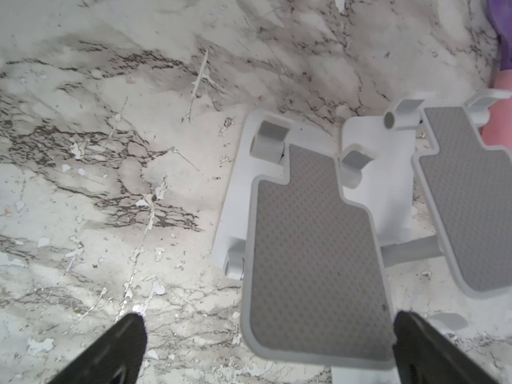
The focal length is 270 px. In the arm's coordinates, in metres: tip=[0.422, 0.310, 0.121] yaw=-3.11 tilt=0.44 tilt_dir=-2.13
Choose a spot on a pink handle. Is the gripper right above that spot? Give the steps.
Pink handle: at (499, 131)
Going straight down, the gripper lands at: (265, 331)
Error right in the picture: about 0.229 m
Error up in the picture: about 0.078 m
Picture right, in the arm's axes = (cos(yaw), sin(yaw)) = (cos(-3.11), sin(-3.11)) = (-1.000, -0.032)
Picture up, in the arm's axes = (-sin(yaw), cos(yaw)) = (0.032, -1.000)
Move = error right * picture right + error up * picture up = 0.229 * (-1.000, -0.032) + 0.078 * (0.032, -1.000) = (-0.227, -0.085) m
Target = tip + move = (0.422, 0.310) + (-0.227, -0.085) = (0.195, 0.225) m
Distance to move = sqrt((-0.227)^2 + (-0.085)^2) = 0.242 m
Lined up (within 0.02 m)? 0.242 >= 0.02, so no
